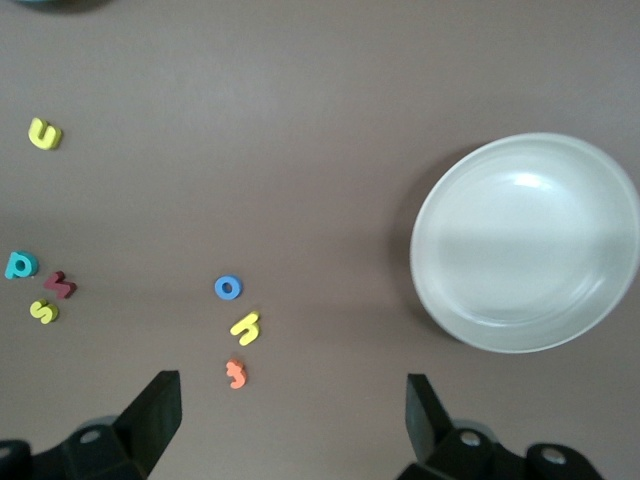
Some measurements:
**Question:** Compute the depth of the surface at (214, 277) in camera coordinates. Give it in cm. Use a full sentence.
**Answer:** The distance from the camera to the surface at (214, 277) is 39.2 cm.

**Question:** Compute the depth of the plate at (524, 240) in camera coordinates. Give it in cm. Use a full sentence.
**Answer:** The distance from the camera to the plate at (524, 240) is 35.7 cm.

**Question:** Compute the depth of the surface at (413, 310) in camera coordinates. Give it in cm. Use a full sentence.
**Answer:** The distance from the camera to the surface at (413, 310) is 38.3 cm.

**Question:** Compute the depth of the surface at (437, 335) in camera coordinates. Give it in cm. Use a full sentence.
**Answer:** The distance from the camera to the surface at (437, 335) is 38.7 cm.

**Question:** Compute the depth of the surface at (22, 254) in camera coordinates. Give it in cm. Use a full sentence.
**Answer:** The distance from the camera to the surface at (22, 254) is 39.3 cm.

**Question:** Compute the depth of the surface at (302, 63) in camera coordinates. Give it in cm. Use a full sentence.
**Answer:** The distance from the camera to the surface at (302, 63) is 34.4 cm.

